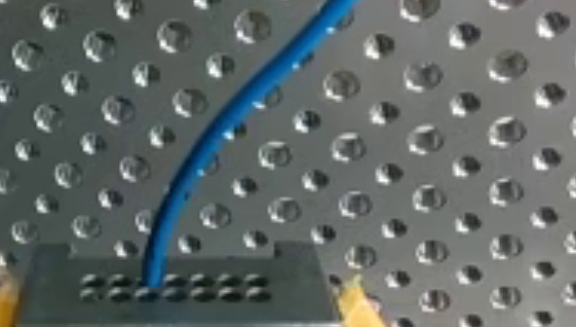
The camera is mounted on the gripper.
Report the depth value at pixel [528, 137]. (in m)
About 0.257 meters.
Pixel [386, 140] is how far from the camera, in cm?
About 25.8 centimeters.
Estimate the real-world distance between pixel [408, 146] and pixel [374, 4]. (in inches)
About 1.7 inches.
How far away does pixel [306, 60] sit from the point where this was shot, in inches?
About 9.7 inches.
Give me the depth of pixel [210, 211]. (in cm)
About 27.7 centimeters.
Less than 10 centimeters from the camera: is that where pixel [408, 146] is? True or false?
False.
